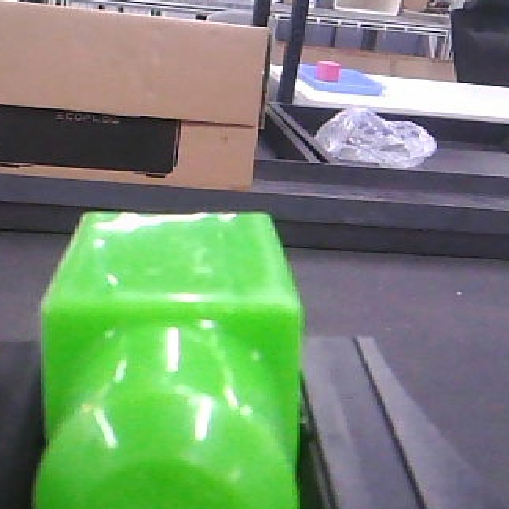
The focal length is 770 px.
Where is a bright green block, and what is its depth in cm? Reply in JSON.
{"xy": [172, 314], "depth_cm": 8.9}
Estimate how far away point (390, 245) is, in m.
1.051
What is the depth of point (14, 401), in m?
0.094
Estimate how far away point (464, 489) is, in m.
0.080
